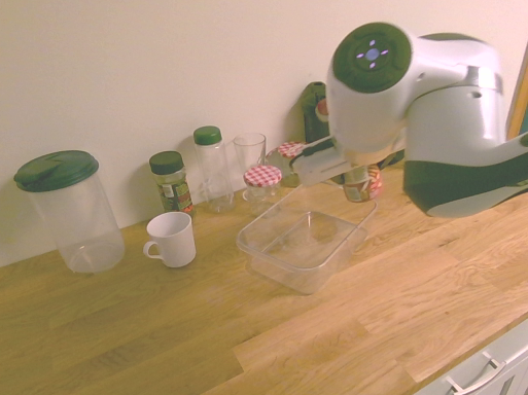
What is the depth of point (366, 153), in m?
0.482
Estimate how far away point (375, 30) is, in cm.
36.5
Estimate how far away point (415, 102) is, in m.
0.409
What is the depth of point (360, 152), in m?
0.482
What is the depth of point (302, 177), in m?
0.567
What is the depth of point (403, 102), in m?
0.384
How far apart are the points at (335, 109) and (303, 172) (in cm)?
14.7
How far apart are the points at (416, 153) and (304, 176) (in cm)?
19.4
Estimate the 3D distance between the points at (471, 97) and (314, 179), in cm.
25.7
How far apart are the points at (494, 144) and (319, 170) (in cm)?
23.9
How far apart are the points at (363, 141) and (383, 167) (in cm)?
23.5
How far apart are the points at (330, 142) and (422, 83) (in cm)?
16.4
